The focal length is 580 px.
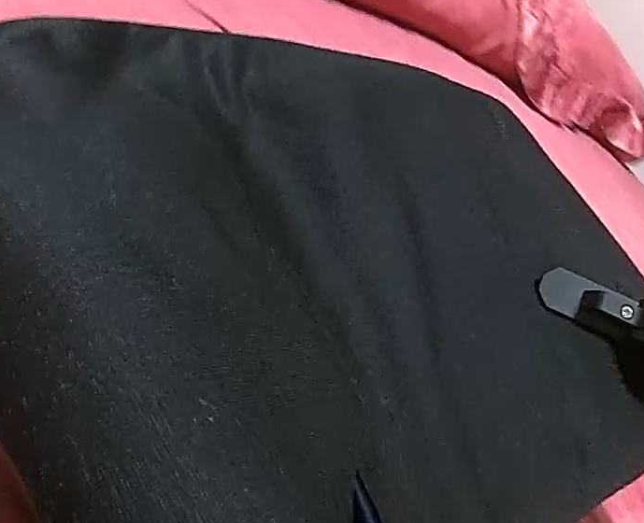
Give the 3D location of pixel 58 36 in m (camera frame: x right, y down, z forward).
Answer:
(-0.077, -0.071, 0.153)

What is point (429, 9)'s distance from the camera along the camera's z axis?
819 mm

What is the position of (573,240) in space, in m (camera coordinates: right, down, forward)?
(0.117, -0.012, 0.250)

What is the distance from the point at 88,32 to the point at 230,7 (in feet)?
1.332

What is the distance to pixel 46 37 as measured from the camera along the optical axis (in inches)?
5.93

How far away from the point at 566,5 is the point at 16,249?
1.102 meters

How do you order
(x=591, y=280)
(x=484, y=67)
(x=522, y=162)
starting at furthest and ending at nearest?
(x=484, y=67) → (x=522, y=162) → (x=591, y=280)

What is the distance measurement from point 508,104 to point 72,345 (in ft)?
2.974

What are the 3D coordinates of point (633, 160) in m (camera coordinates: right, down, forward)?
(0.774, -0.265, 1.260)

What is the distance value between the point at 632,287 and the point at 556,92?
0.850 metres

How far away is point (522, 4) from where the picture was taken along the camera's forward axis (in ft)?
2.991

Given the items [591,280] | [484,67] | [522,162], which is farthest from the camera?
[484,67]

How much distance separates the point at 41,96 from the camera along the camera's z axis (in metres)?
0.132

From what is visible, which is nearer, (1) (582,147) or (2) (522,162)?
(2) (522,162)

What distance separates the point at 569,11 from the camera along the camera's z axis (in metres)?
0.936

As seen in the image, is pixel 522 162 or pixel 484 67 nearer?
pixel 522 162

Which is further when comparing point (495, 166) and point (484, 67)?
point (484, 67)

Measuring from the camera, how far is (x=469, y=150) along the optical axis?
0.255 m

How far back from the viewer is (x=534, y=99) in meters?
0.975

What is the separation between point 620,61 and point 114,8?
1.014m

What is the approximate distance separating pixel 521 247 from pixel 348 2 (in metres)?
0.652

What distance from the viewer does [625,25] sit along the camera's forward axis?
1.756 meters

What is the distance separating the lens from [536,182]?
0.876 feet
